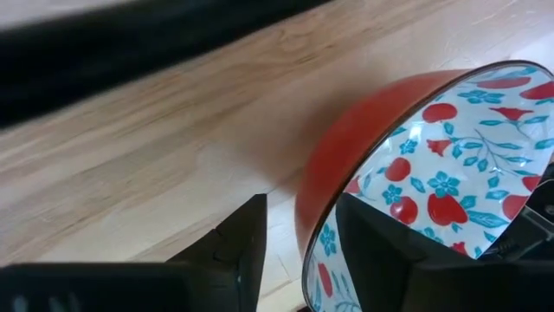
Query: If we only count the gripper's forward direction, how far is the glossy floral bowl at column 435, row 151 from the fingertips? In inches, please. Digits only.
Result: 1
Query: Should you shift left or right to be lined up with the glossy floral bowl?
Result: right
